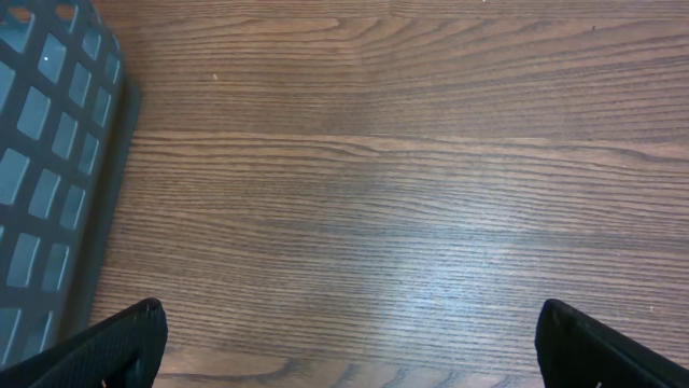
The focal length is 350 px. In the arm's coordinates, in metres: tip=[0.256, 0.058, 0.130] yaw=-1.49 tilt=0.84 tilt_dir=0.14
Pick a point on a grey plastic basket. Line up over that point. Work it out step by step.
Grey plastic basket: at (68, 96)
Where the gripper would land: (357, 328)
Gap right in the picture ≈ -0.167 m
Gap up in the picture ≈ 0.124 m
Picture right, in the arm's axes = (cos(yaw), sin(yaw)) = (cos(-1.49), sin(-1.49)) = (0.081, -0.997)
Picture up, in the arm's axes = (-sin(yaw), cos(yaw)) = (0.997, 0.081)
Move = gap right × picture right + gap up × picture up = -0.167 × (0.081, -0.997) + 0.124 × (0.997, 0.081) = (0.110, 0.177) m
Target = tip + move = (0.256, 0.058) + (0.110, 0.177) = (0.366, 0.235) m
Length of the move = √(0.110² + 0.177²) = 0.208 m
Lined up before the move (within 0.02 m)? 0.208 ≥ 0.02, so no
